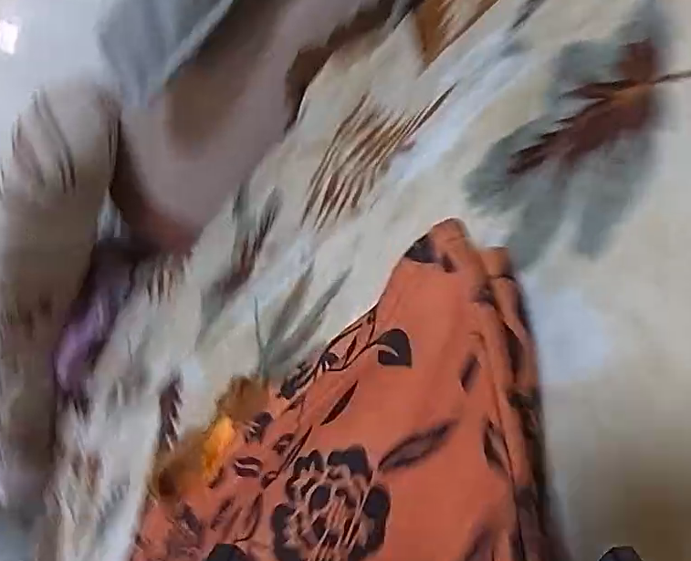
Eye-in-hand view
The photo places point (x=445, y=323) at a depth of 9 inches.
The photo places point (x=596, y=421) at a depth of 7 inches.
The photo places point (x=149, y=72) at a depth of 21 inches.
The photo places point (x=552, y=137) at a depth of 10 inches.
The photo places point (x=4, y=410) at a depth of 29 inches.
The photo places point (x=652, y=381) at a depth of 6 inches.
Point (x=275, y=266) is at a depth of 18 inches.
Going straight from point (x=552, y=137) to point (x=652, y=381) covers 6 inches.
